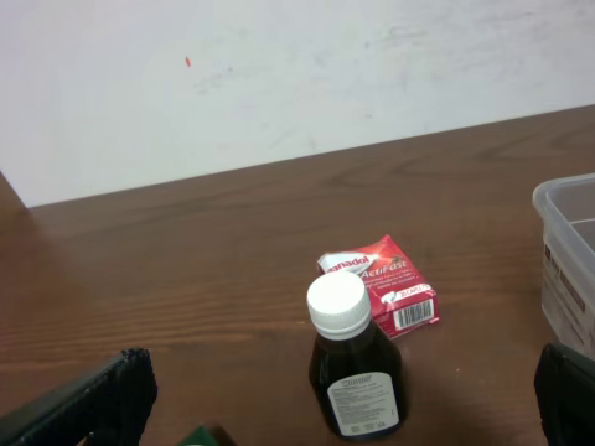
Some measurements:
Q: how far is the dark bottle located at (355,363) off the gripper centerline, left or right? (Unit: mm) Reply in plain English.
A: Measured left/right from the fingertips, the dark bottle located at (355,363) sits 11 millimetres to the right.
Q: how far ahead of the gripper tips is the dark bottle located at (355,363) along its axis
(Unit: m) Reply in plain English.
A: Looking down the gripper's axis, the fingertips are behind the dark bottle located at (355,363) by 0.083 metres.
